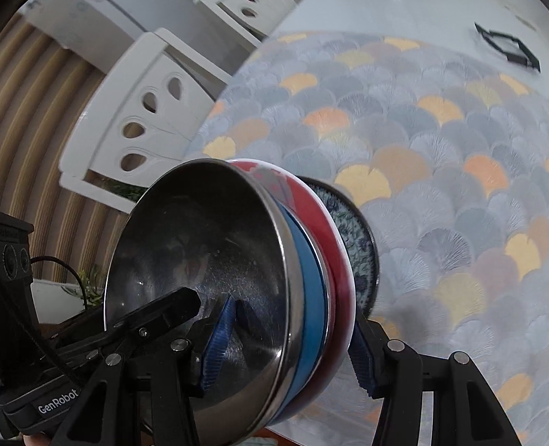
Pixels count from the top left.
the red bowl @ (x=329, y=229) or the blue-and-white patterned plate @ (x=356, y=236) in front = red bowl
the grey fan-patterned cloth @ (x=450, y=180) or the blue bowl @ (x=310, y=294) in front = blue bowl
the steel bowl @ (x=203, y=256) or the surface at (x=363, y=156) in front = steel bowl @ (x=203, y=256)
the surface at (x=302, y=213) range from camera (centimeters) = 10.4
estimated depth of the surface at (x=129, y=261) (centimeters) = 13.3
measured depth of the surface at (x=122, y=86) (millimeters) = 301
